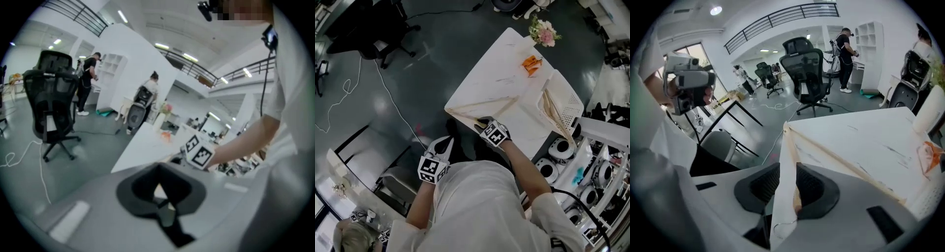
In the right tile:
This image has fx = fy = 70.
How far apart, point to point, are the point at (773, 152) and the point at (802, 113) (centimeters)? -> 90.7cm
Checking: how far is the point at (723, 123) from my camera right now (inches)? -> 93.5in
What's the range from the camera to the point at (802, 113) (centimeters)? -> 143.7cm
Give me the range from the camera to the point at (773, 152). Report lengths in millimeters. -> 1045mm
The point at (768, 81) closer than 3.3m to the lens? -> Yes
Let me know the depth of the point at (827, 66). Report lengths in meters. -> 2.157m
